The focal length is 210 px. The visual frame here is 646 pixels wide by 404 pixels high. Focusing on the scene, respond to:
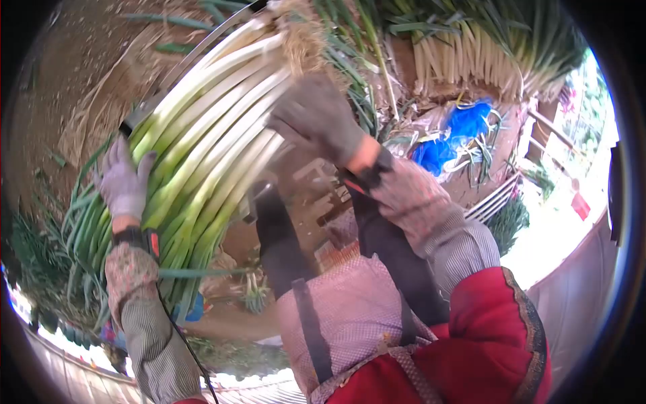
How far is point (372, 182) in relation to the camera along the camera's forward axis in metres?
0.271

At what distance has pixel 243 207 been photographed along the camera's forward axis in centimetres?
40.3

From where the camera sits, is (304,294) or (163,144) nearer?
(163,144)

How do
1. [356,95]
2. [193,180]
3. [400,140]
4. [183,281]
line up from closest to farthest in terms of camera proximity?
[193,180] → [183,281] → [356,95] → [400,140]

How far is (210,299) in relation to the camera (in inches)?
55.09

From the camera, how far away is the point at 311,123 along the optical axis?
226mm

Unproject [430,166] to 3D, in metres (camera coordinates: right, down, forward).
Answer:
(0.727, -0.163, 1.078)

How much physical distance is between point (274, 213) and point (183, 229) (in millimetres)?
281

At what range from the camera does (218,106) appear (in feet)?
1.010

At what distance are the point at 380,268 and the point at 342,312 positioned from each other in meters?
0.124

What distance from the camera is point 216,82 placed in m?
0.281

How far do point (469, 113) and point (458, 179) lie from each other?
0.737m

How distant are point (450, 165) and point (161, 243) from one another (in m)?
1.603

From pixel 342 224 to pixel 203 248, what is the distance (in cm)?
49.7

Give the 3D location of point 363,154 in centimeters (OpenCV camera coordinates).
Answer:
(7.1, -5.2, 26.2)

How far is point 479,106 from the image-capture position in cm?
79.0

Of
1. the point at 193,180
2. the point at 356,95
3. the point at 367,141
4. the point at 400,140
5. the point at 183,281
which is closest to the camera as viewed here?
the point at 367,141

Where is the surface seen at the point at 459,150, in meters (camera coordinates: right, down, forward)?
(1.011, -0.291, 1.101)

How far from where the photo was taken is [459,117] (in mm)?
873

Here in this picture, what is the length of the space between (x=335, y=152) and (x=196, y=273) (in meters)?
0.396

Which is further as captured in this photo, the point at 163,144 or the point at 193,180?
the point at 193,180

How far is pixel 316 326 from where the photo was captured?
1.199 feet
